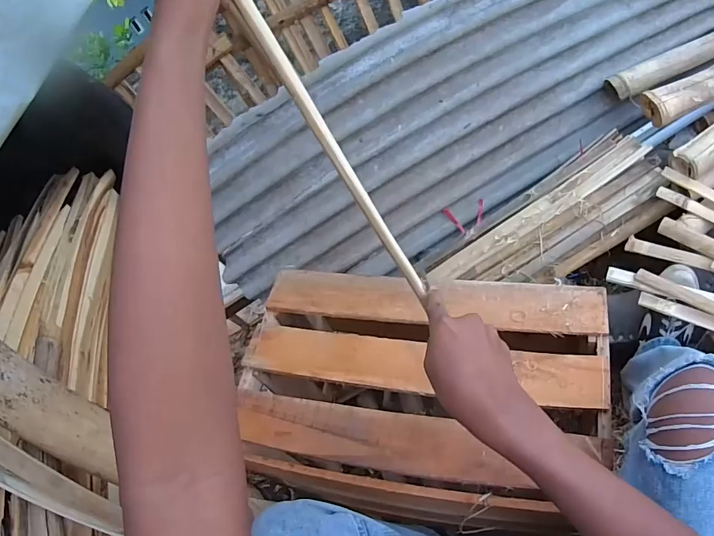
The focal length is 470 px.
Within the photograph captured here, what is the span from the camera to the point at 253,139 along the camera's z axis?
99.8 cm

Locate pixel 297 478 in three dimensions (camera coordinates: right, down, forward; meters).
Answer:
(-0.096, 0.311, 0.639)

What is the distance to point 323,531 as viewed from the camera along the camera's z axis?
0.490 m

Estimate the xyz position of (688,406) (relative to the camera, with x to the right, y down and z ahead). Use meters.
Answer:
(0.309, 0.135, 0.342)

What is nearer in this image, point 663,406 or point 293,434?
point 663,406

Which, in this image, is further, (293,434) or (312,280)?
(312,280)

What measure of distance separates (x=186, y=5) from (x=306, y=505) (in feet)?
1.728

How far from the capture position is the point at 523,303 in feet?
2.298

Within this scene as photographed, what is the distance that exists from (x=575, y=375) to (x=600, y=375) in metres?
0.038

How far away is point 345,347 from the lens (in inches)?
29.35

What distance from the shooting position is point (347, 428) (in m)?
0.643

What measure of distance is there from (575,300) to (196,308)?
613mm

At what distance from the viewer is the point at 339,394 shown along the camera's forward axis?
1089mm

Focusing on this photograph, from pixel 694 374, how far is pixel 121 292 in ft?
1.572

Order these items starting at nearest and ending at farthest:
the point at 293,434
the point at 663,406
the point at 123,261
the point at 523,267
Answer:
1. the point at 123,261
2. the point at 663,406
3. the point at 293,434
4. the point at 523,267

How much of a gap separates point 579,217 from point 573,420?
434 millimetres

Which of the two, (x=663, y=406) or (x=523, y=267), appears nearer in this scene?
(x=663, y=406)

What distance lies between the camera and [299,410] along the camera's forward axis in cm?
68.4

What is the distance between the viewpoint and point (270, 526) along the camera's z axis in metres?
0.478

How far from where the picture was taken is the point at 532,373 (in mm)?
625

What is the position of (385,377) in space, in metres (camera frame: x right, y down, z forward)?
(0.042, 0.169, 0.705)

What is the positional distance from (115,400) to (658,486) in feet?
1.503

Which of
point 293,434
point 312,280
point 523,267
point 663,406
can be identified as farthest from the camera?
point 523,267
